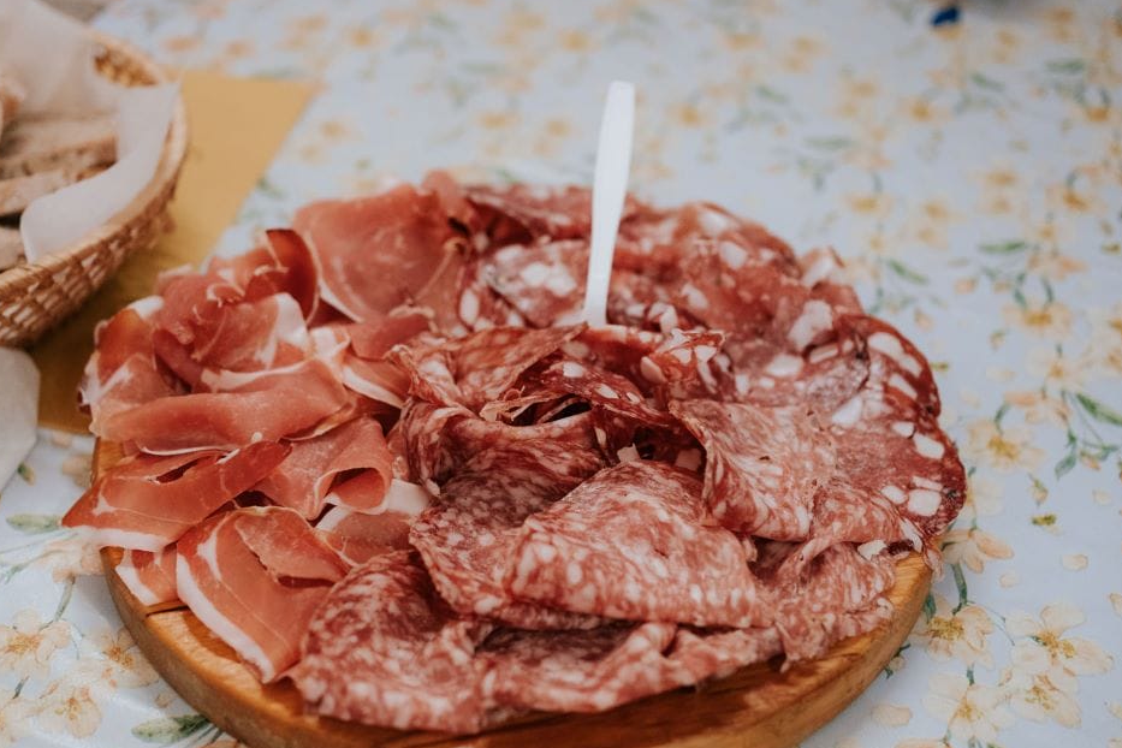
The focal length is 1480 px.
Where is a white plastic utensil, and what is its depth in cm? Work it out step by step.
Location: (609, 191)
Opposite edges: (591, 325), (619, 79)
Span in the image = √((619 − 591)² + (325 − 79)²) = 248 px
Physical span ≈ 9.5 cm
Distance from the camera = focal length × physical span ÷ span in the image = 1480 × 9.5 ÷ 248 = 56.7 cm
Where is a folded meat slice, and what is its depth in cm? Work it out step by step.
Location: (634, 552)
Opposite edges: (518, 538), (747, 567)
Span in the image = √((747 − 518)² + (567 − 538)²) = 231 px
Physical span ≈ 7.4 cm
Distance from the camera = focal length × physical span ÷ span in the image = 1480 × 7.4 ÷ 231 = 47.4 cm
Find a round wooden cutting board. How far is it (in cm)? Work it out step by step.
Location: (527, 744)
Opposite edges: (152, 664), (833, 716)
Span in the image = √((833 − 152)² + (716 − 664)²) = 683 px
Physical span ≈ 21.8 cm
Distance from the camera = focal length × physical span ÷ span in the image = 1480 × 21.8 ÷ 683 = 47.2 cm
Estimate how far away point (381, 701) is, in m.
0.455
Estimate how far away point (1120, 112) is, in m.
0.799
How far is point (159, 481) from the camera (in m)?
0.528
